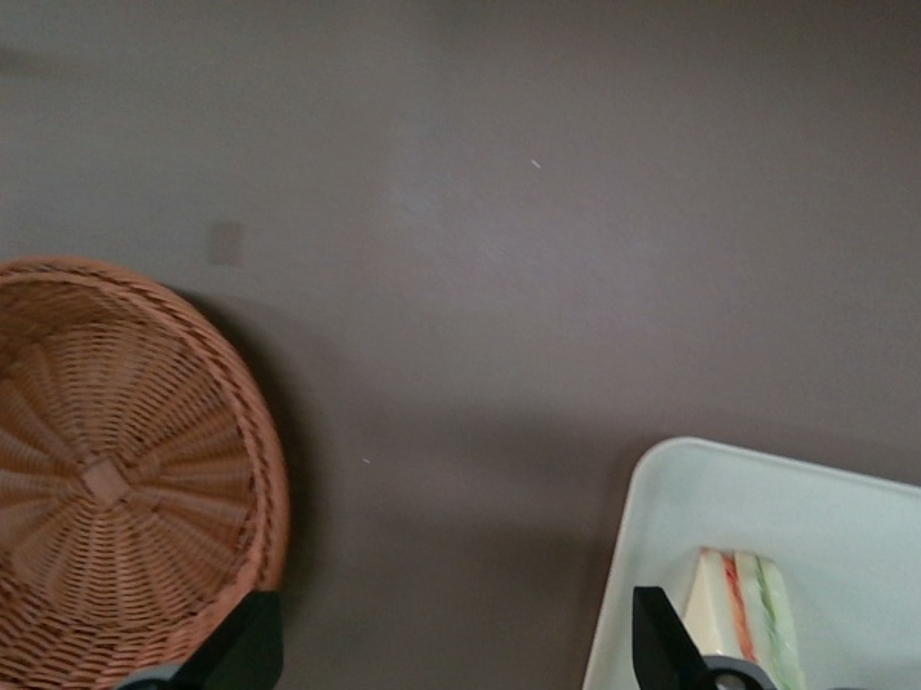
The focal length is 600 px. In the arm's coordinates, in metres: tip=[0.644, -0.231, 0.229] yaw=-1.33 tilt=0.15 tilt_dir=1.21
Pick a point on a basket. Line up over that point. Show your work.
Basket: at (123, 492)
Spot straight below the gripper: (520, 430)
Error right in the image ≈ -0.272 m
Error up in the image ≈ -0.042 m
Image right, in the arm's axes = (cos(yaw), sin(yaw)) = (cos(-1.33), sin(-1.33)) = (0.238, -0.971)
Image up, in the arm's axes = (-sin(yaw), cos(yaw)) = (0.971, 0.238)
Move = error right * image right + error up * image up = -0.272 * (0.238, -0.971) + (-0.042) * (0.971, 0.238) = (-0.106, 0.254) m
New position = tip + move = (0.644, -0.231) + (-0.106, 0.254) = (0.538, 0.023) m
Length of the move = sqrt((-0.106)^2 + 0.254^2) = 0.275 m
Lined up already (within 0.02 m)? 0.275 >= 0.02, so no
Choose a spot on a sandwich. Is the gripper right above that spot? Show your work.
Sandwich: at (747, 609)
Spot straight below the gripper: (520, 430)
Error right in the image ≈ 0.137 m
Error up in the image ≈ -0.104 m
Image right, in the arm's axes = (cos(yaw), sin(yaw)) = (cos(-1.33), sin(-1.33)) = (0.238, -0.971)
Image up, in the arm's axes = (-sin(yaw), cos(yaw)) = (0.971, 0.238)
Move = error right * image right + error up * image up = 0.137 * (0.238, -0.971) + (-0.104) * (0.971, 0.238) = (-0.068, -0.158) m
New position = tip + move = (0.644, -0.231) + (-0.068, -0.158) = (0.576, -0.389) m
Length of the move = sqrt((-0.068)^2 + (-0.158)^2) = 0.172 m
Lined up (within 0.02 m)? 0.172 >= 0.02, so no
